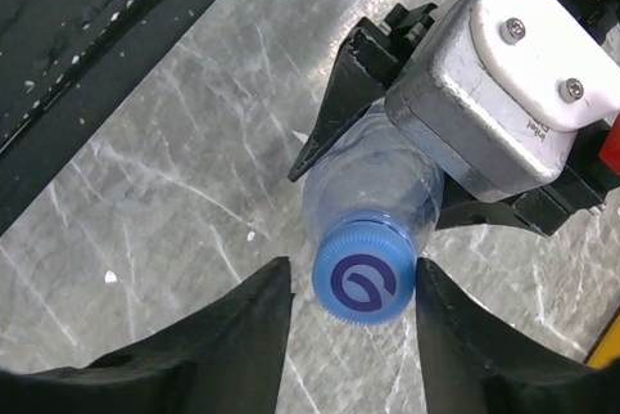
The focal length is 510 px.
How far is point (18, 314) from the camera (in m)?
0.36
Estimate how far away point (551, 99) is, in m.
0.11
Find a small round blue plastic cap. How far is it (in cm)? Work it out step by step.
Pixel: (366, 261)
Endpoints: (361, 323), (367, 221)
Span in the image = sqrt((367 - 361)**2 + (323 - 221)**2) = 102 px
Physical span ~ 3.2 cm
Depth = focal length * physical span / span in the image = 510 * 3.2 / 102 = 16.0 cm
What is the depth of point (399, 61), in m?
0.17
